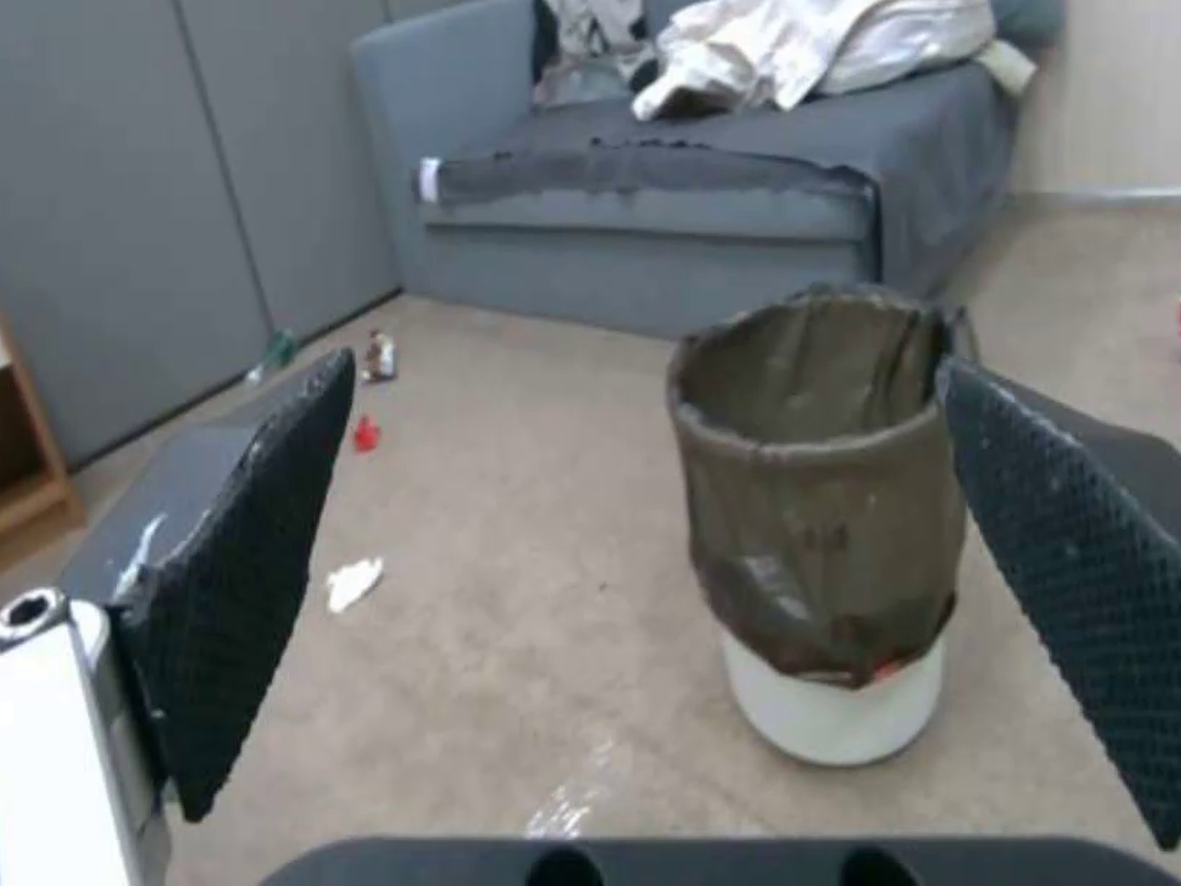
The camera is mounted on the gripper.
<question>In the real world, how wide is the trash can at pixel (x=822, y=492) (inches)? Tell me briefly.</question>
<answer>For the trash can at pixel (x=822, y=492), the width is 8 inches.</answer>
